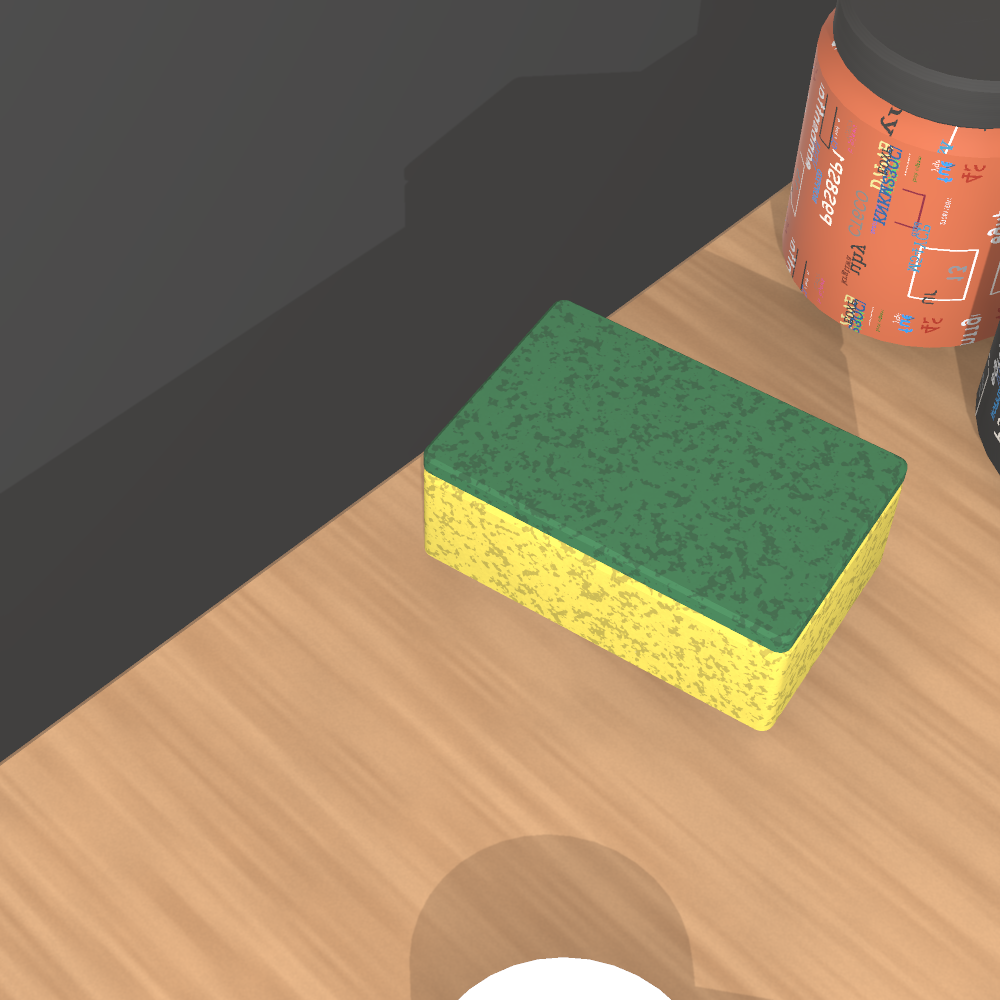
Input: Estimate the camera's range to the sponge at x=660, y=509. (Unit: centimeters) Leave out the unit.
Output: 46.7
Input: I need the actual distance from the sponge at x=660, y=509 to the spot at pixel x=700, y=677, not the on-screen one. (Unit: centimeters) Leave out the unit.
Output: 4.1
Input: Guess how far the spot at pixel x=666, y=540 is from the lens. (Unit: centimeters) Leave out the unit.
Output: 46.1
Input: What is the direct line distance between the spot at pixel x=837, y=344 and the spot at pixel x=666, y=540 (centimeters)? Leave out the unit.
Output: 12.2
